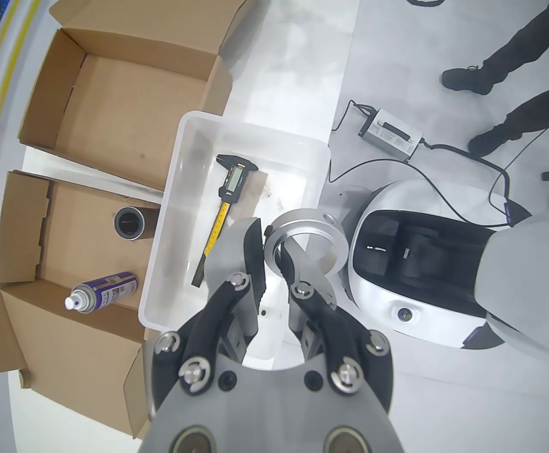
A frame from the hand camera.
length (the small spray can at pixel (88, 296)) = 10.9 cm
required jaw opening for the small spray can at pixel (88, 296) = 4.3 cm
